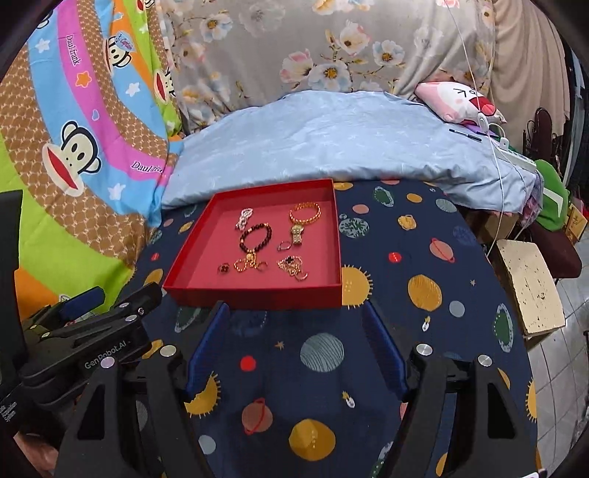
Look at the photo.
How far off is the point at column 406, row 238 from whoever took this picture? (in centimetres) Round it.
Approximately 34 centimetres
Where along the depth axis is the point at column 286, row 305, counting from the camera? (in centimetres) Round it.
Approximately 27 centimetres
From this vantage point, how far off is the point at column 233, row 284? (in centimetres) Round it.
Approximately 33 centimetres
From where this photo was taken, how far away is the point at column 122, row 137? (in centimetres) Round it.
Approximately 52 centimetres
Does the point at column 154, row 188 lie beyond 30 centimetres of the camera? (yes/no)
Yes
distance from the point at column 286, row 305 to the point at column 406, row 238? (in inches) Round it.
Approximately 9 inches
